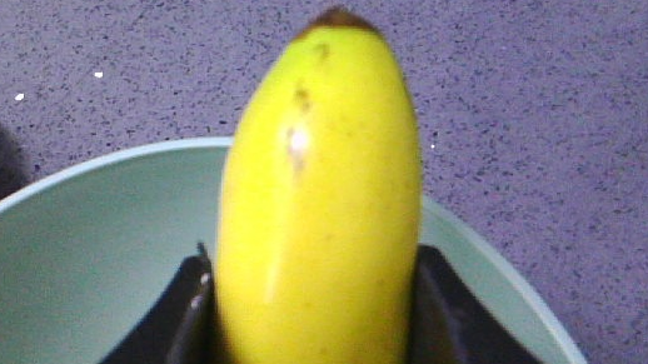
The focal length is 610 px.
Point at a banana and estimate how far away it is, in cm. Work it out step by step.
Location: (320, 210)
Opposite edges: (219, 220), (416, 236)
Apparent size = sqrt((416 - 219)**2 + (236 - 220)**2) = 198 px
Physical size ~ 3.2 cm
Distance = focal length * physical size / apparent size = 610 * 3.2 / 198 = 9.9 cm
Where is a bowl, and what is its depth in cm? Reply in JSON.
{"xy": [0, 320], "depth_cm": 18.3}
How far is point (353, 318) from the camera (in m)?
0.086
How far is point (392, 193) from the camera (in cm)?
9.5
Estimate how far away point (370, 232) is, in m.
0.091
